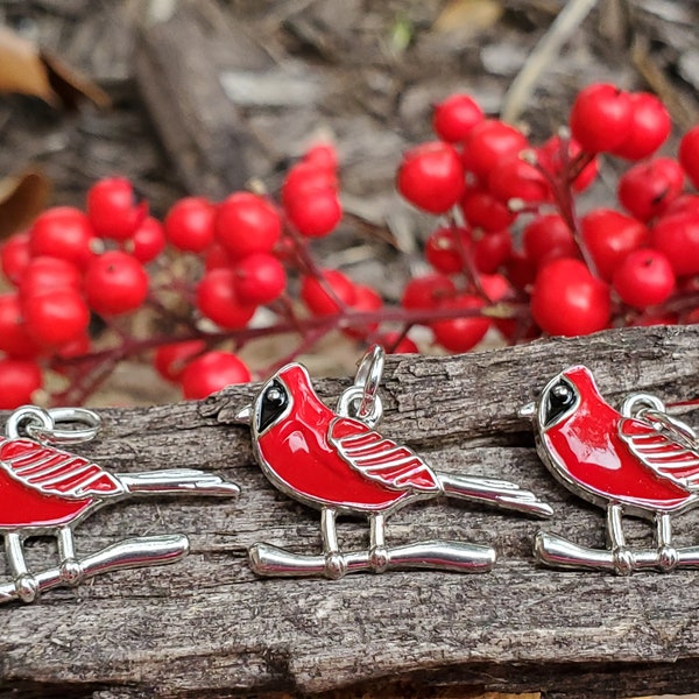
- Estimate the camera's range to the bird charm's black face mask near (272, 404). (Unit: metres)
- Roughly 0.109 metres from the viewpoint.
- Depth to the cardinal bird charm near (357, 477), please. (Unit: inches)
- Roughly 4.3 inches.
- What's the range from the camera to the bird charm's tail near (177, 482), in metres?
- Roughly 0.108 metres.
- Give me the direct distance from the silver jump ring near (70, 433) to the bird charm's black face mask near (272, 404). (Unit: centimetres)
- Close to 1.7 centimetres.
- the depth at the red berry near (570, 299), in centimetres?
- Close to 11.5 centimetres.
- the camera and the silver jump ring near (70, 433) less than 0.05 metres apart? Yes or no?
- No.
